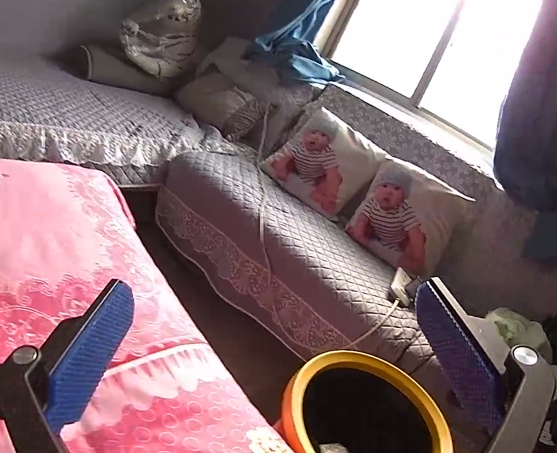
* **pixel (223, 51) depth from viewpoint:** 1.89 meters.
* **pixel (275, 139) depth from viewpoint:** 1.64 meters.
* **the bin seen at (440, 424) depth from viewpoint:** 0.44 meters.
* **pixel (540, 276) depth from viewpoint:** 1.08 meters.
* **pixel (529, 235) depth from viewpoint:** 1.15 meters.
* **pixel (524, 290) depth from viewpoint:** 1.10 meters.
